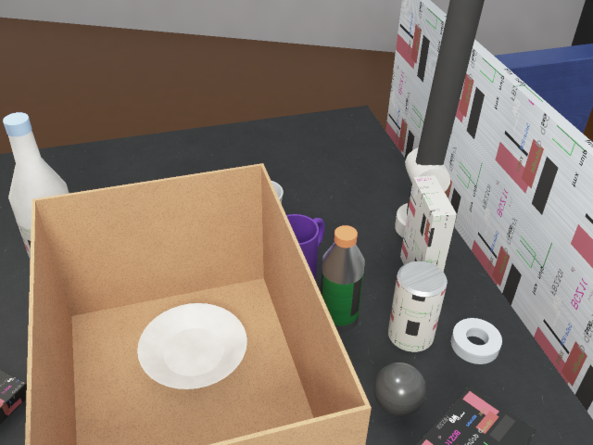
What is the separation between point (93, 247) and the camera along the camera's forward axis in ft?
2.876

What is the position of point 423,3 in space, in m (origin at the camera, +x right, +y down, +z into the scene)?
(0.243, -0.418, 1.223)

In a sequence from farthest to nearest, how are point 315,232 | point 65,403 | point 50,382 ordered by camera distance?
point 315,232 → point 65,403 → point 50,382

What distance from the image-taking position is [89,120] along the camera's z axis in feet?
9.053

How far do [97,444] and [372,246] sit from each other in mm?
527

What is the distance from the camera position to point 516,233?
1.041 meters

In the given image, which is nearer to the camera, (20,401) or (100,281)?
(20,401)

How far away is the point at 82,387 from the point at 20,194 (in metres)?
0.268

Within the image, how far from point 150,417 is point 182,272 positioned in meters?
0.222

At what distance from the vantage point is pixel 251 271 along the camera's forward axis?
99.4cm

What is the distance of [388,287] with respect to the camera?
3.298ft

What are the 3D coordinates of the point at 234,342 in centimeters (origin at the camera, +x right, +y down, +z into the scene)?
(-8.6, 16.8, 89.7)

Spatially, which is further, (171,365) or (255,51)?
(255,51)

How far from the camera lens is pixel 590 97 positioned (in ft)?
7.142

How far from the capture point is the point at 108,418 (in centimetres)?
81.6

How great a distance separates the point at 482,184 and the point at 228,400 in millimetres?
584

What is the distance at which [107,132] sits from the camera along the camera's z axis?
8.823ft
